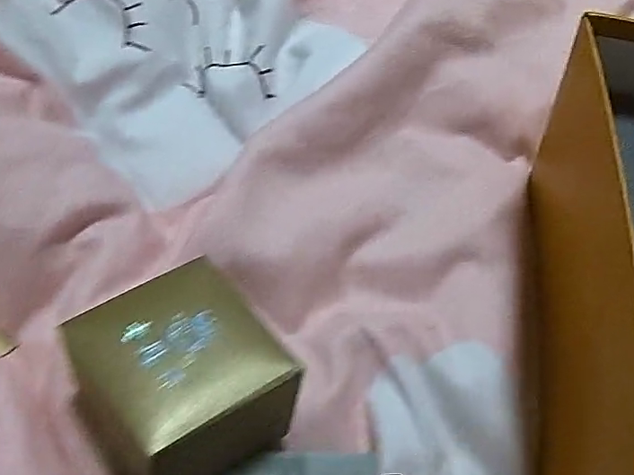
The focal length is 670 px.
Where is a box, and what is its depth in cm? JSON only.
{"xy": [185, 383], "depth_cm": 20.3}
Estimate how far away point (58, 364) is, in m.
0.247
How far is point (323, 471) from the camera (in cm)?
24.0
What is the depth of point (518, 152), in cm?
32.3
